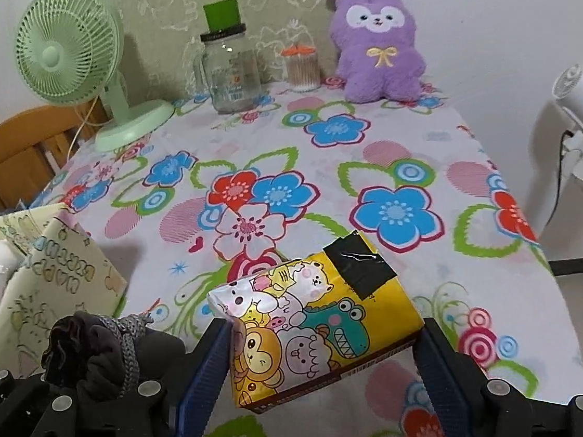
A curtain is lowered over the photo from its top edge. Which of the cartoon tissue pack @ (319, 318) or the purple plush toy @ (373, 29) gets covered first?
The purple plush toy.

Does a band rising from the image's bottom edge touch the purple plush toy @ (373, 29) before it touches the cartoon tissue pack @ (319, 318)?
No.

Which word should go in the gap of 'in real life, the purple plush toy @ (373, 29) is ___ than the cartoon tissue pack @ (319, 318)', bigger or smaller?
Bigger.

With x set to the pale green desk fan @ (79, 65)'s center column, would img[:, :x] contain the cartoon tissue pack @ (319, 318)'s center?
No.

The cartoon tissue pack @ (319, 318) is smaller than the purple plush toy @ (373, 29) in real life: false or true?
True.

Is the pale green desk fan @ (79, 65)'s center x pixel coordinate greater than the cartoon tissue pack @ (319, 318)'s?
No.

